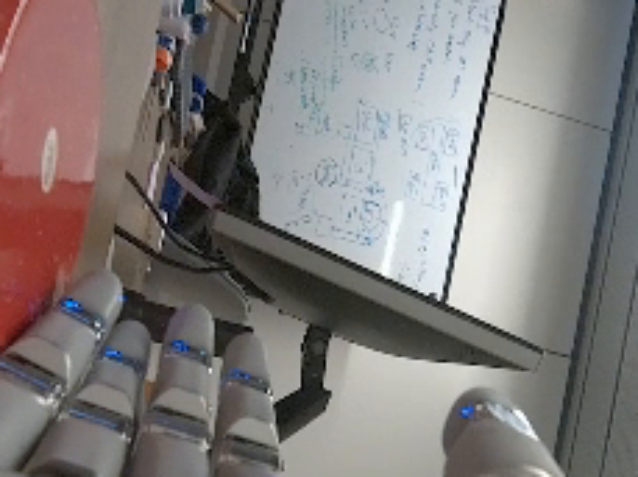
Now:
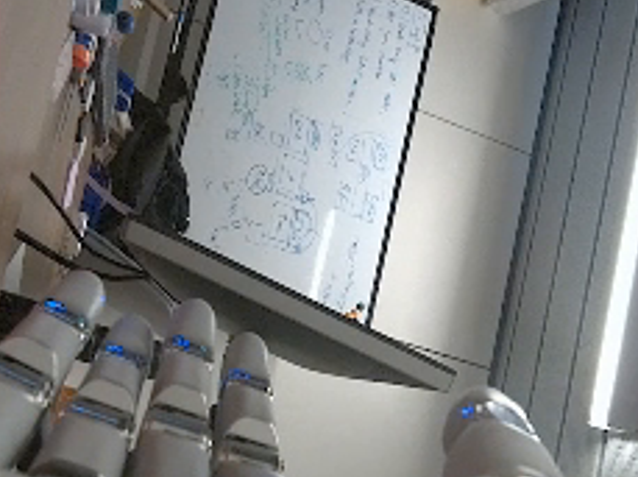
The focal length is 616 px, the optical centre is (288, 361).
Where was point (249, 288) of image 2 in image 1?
[334, 273]
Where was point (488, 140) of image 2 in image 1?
[564, 119]
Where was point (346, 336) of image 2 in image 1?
[435, 319]
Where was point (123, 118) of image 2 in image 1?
[197, 119]
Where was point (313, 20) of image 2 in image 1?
[379, 10]
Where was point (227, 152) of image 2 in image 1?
[295, 146]
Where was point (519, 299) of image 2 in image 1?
[601, 284]
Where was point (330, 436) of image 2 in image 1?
[403, 428]
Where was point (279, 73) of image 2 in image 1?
[346, 65]
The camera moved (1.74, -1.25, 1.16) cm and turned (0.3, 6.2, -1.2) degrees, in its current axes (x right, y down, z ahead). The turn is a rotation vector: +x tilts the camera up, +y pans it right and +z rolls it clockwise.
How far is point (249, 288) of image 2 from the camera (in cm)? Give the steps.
Match in image 1: (334, 273)
Lens distortion: small, but non-square pixels can throw off triangulation
Depth ≈ 60.9 cm
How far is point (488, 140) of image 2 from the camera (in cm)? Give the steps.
Match in image 1: (564, 119)
Lens distortion: small, but non-square pixels can throw off triangulation
Depth ≈ 246.9 cm
